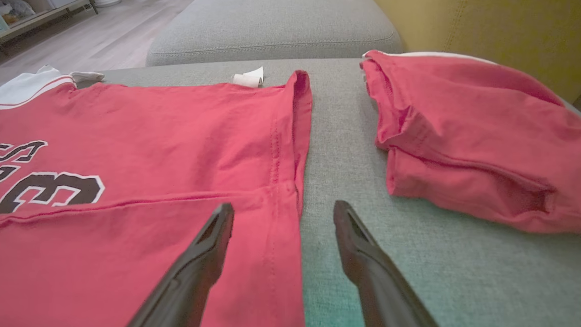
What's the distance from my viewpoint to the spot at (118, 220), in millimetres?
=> 142 mm
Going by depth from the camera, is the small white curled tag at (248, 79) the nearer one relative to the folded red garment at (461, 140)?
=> No
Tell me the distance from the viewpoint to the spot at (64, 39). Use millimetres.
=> 1847 mm
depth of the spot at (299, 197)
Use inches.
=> 6.0 in
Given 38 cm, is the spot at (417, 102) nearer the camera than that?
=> Yes
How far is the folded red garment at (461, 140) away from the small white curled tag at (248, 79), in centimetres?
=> 19.8 cm
